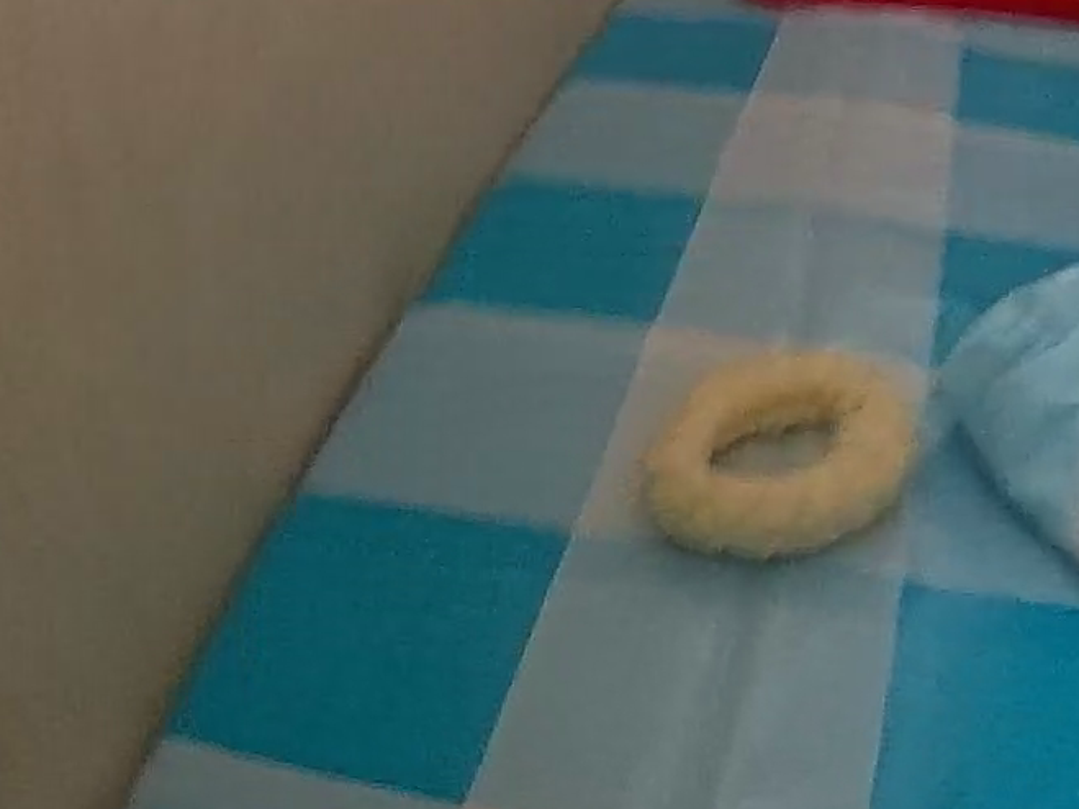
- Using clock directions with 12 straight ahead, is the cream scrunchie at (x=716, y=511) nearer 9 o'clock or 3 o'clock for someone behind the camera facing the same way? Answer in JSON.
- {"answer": "3 o'clock"}
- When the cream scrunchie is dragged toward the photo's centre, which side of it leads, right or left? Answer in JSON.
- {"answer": "left"}
